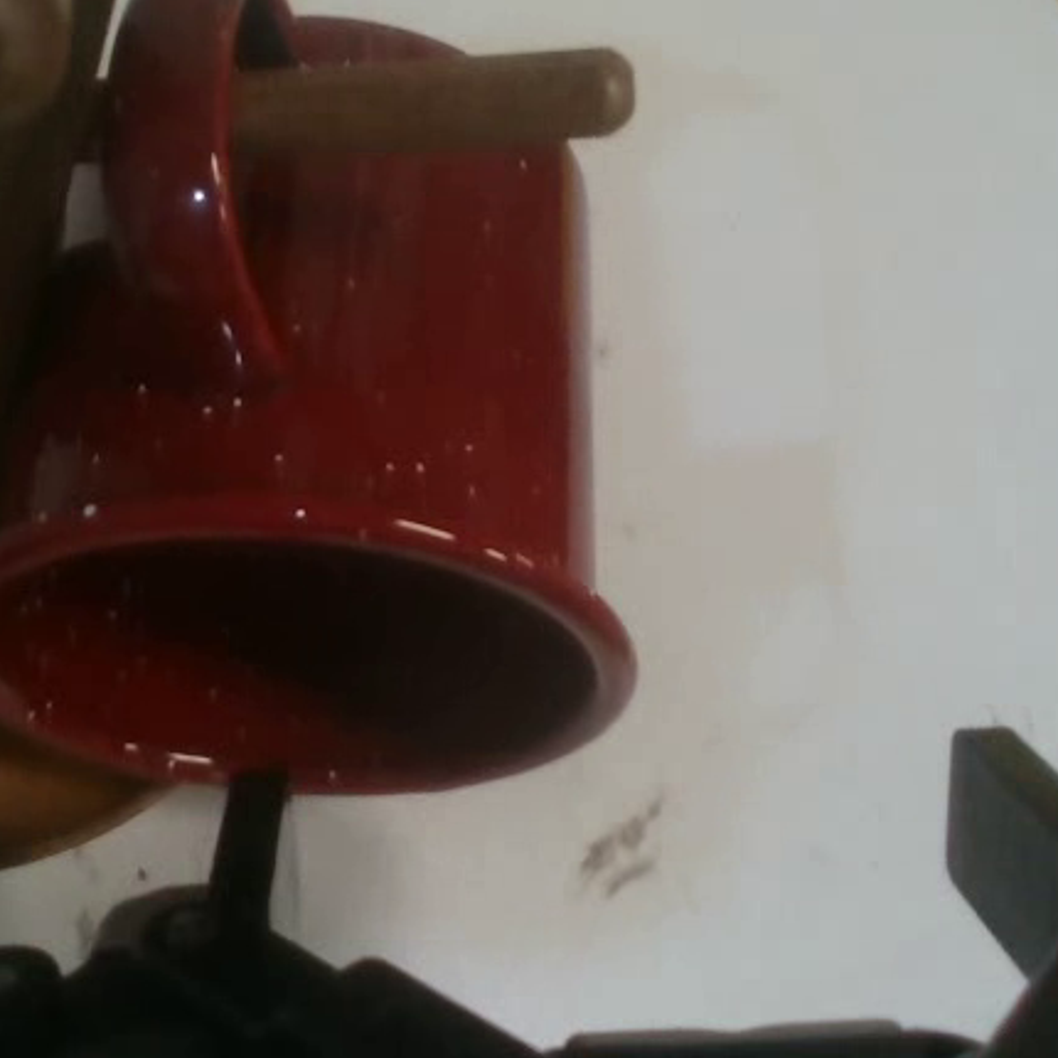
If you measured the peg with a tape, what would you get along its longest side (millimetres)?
roughly 42 millimetres
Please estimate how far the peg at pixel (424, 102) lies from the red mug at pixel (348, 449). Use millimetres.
roughly 41 millimetres
